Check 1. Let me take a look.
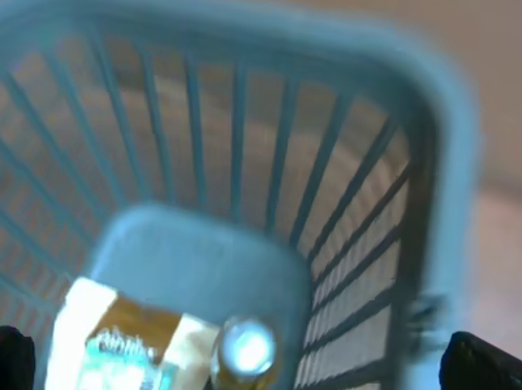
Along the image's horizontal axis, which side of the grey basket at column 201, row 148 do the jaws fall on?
right
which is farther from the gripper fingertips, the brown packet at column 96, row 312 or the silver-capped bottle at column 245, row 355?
the brown packet
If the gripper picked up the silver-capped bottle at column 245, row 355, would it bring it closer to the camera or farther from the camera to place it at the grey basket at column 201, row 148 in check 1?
farther
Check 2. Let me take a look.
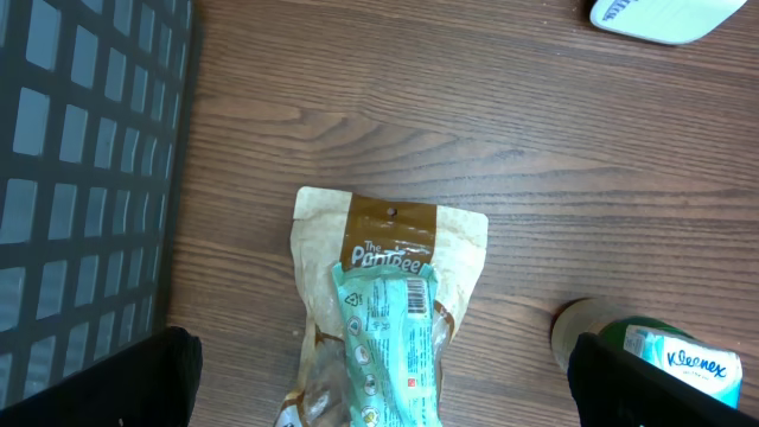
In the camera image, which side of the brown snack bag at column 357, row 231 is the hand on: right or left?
right
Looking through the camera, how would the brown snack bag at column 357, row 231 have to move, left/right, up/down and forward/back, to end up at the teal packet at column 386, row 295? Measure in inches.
0.8 inches right, 1.7 inches down and 1.1 inches back
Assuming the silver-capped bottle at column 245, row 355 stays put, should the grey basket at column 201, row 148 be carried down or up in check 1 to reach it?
down
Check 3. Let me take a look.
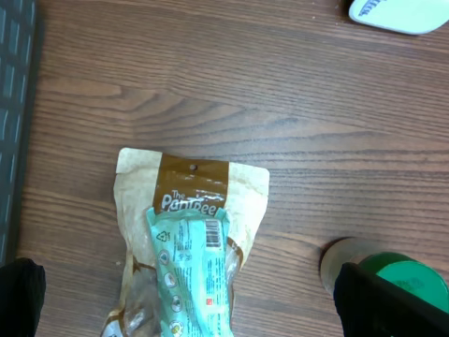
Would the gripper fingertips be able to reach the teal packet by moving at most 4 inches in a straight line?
no
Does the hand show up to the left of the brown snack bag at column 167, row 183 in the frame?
no
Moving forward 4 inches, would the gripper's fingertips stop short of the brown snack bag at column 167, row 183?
yes
